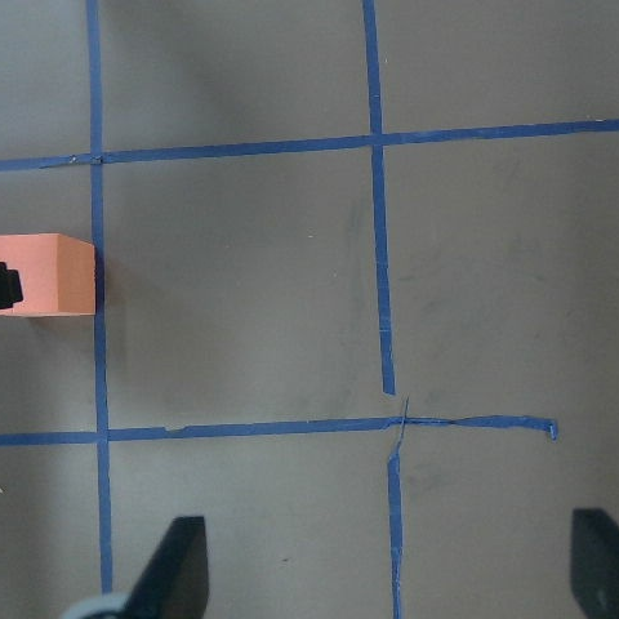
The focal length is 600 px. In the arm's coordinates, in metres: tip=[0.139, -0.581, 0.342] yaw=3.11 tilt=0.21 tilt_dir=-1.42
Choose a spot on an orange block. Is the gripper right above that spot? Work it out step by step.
Orange block: at (52, 263)
Going straight down, the gripper lands at: (376, 422)
Gap right in the image ≈ -0.244 m
Gap up in the image ≈ 0.129 m
Image right, in the arm's axes = (cos(yaw), sin(yaw)) = (cos(3.11), sin(3.11)) = (-1.000, 0.032)
Image up, in the arm's axes = (-sin(yaw), cos(yaw)) = (-0.032, -1.000)
Move = gap right × image right + gap up × image up = -0.244 × (-1.000, 0.032) + 0.129 × (-0.032, -1.000) = (0.240, -0.137) m
Target = tip + move = (0.139, -0.581) + (0.240, -0.137) = (0.379, -0.718) m
Length of the move = √(0.240² + (-0.137)²) = 0.276 m
Lined up (within 0.02 m)? 0.276 ≥ 0.02, so no
